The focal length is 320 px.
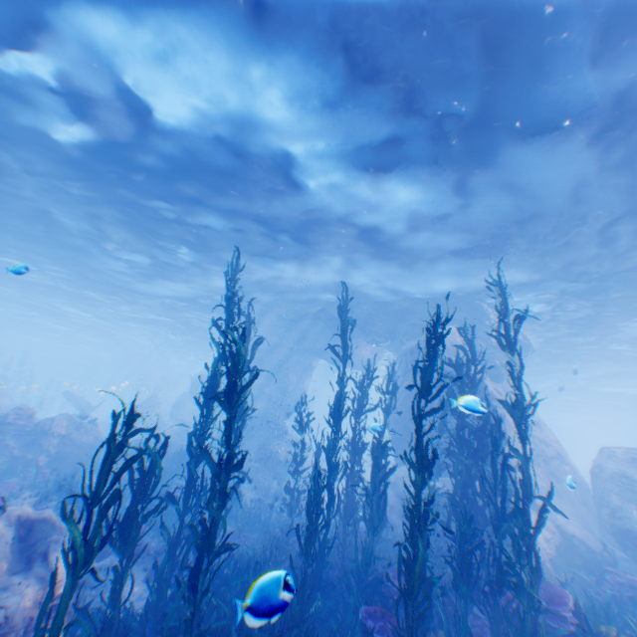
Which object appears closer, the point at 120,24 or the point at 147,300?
the point at 120,24

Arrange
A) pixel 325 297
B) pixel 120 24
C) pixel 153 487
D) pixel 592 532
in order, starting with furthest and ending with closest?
pixel 325 297, pixel 592 532, pixel 120 24, pixel 153 487

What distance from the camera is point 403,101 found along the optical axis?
838 centimetres

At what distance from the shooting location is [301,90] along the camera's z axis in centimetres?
848

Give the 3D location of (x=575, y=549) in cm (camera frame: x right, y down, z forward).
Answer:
(873, 786, 1081)

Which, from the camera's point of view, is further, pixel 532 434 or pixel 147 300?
pixel 147 300

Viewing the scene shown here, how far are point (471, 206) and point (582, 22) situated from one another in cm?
559

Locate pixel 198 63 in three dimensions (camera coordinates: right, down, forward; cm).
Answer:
(-309, -657, 820)

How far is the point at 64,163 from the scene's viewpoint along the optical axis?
41.1 feet

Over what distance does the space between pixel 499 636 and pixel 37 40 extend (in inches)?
672

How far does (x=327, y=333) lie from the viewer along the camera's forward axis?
24.8 metres

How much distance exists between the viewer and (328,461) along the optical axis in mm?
8133

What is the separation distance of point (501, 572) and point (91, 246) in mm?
23405

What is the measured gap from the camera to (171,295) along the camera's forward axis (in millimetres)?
25484

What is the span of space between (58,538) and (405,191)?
13210mm

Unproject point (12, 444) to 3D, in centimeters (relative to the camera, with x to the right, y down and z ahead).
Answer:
(-1294, 532, 1346)

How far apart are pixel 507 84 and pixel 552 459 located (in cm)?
1653

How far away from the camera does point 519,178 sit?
10.2m

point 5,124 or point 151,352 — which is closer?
point 5,124

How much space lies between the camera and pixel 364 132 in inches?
371

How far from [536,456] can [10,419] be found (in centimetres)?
2406

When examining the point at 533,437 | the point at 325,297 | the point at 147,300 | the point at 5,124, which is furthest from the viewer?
the point at 147,300

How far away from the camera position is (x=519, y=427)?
21.3 feet
